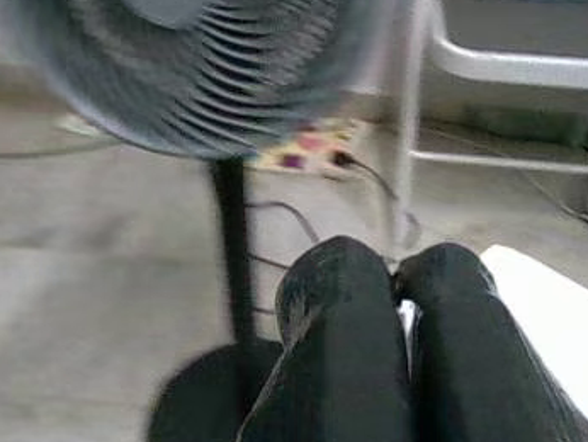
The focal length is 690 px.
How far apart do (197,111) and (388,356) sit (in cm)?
44.1

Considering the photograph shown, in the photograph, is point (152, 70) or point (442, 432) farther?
point (152, 70)

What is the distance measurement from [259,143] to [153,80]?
0.084m

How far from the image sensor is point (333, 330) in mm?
69

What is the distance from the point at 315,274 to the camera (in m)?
0.085

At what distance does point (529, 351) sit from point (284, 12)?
40.8 cm

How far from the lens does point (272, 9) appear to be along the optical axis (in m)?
0.447

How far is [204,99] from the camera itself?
1.595 ft

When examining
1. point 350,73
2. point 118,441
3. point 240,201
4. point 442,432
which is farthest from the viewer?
point 118,441

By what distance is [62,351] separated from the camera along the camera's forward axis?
1.031m

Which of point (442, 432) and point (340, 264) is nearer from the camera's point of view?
point (442, 432)

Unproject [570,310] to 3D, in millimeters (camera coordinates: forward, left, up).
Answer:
(114, -47, -15)

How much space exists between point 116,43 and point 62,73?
0.140 feet

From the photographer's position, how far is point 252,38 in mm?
457

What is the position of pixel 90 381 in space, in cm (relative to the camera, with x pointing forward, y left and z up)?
(99.1, 28.7, -22.8)

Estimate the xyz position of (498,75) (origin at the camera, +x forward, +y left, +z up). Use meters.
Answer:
(0.971, -0.290, 0.205)

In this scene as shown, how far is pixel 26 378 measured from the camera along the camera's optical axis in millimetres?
997

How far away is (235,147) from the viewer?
19.51 inches

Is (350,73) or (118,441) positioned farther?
(118,441)

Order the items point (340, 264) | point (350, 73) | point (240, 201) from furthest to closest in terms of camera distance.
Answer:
point (240, 201) > point (350, 73) > point (340, 264)

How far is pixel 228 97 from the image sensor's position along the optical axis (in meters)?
0.482

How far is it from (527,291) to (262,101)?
38.1cm

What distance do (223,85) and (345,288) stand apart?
417 mm
